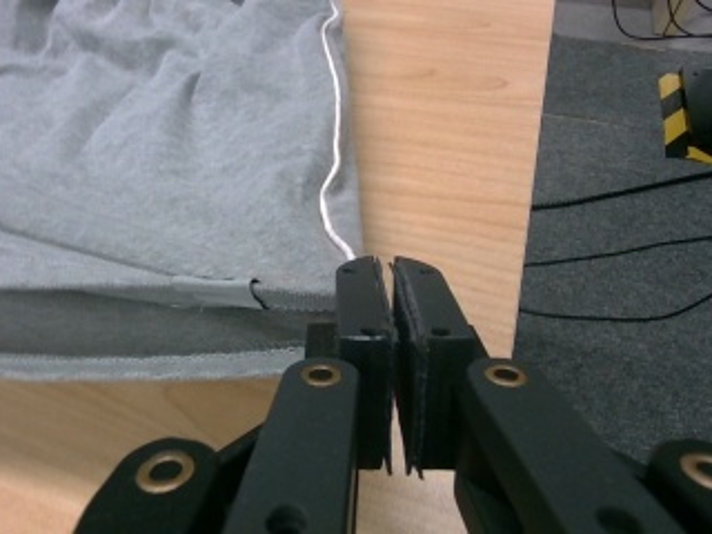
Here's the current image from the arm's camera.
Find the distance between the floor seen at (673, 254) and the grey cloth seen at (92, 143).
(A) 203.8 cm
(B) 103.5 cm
(B) 103.5 cm
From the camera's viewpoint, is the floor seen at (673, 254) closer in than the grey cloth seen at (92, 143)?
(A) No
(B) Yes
(A) No
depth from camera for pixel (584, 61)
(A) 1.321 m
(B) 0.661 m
(A) 1.321 m
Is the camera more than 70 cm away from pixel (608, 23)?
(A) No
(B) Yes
(B) Yes
